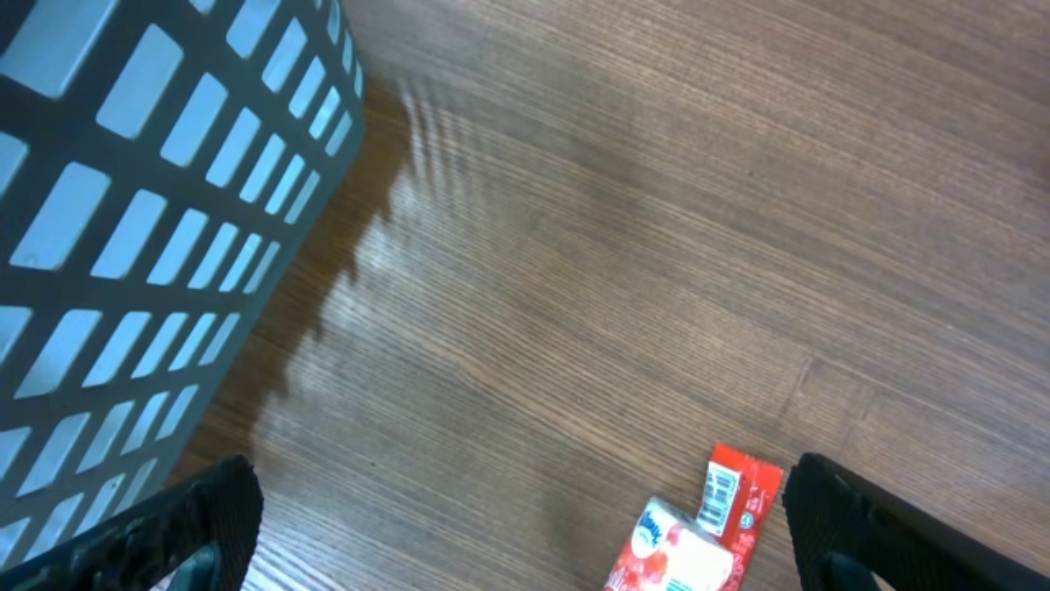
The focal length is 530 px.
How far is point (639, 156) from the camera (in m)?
0.295
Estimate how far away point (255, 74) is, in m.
0.165
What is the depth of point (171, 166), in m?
0.147
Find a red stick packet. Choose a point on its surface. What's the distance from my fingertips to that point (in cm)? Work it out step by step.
Where the fingertips would meet: pixel (521, 485), depth ≈ 9.5 cm
Red stick packet: pixel (742, 490), depth ≈ 26.9 cm
Forward = object depth - fingertip depth = 26.9 - 9.5 = 17.4 cm
Right of the fingertips ≈ 11.1 cm
Down from the fingertips ≈ 6.4 cm
Total distance = √(forward² + right² + down²) = √(17.4² + 11.1² + 6.4²) = 21.6 cm
